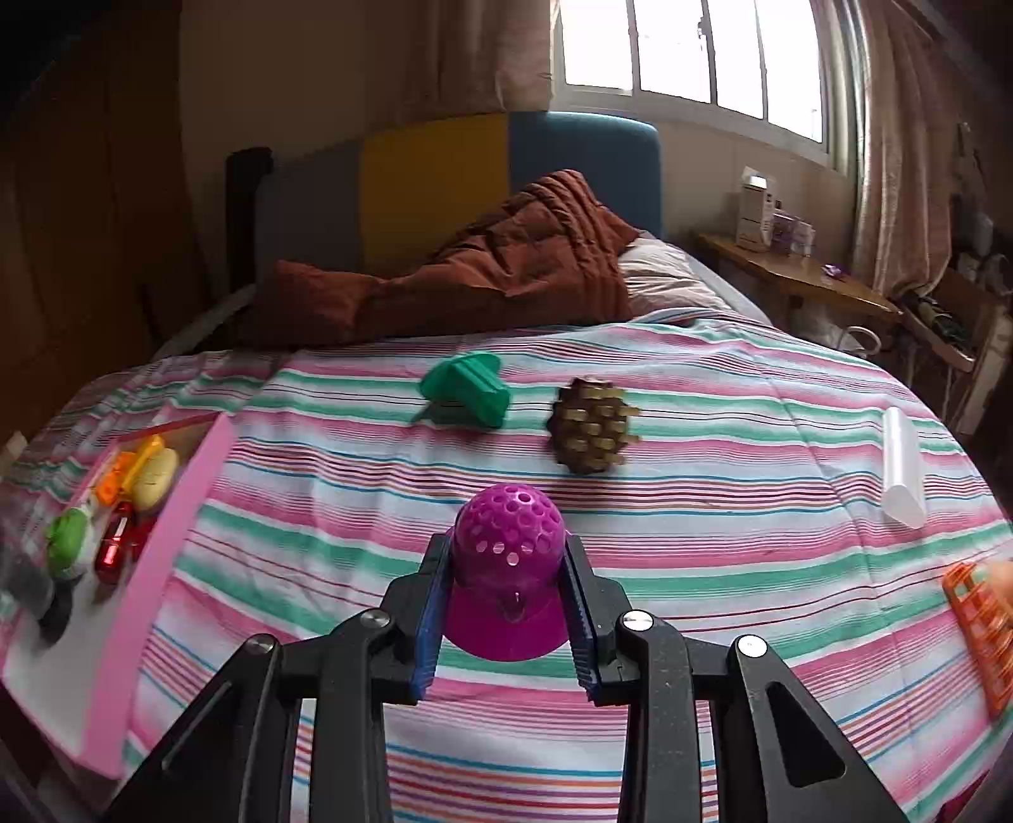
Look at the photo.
Looking at the picture, what's the actual width of the purple ball toy? Use centimeters. Roughly is fine. 3
Tell me which of the striped bedspread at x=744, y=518 and the purple ball toy sits nearer to the lens. purple ball toy
Find the real distance, not the image one, between the purple ball toy at x=504, y=613 and the striped bedspread at x=744, y=518. Use centimeters. Roughly is fine. 19
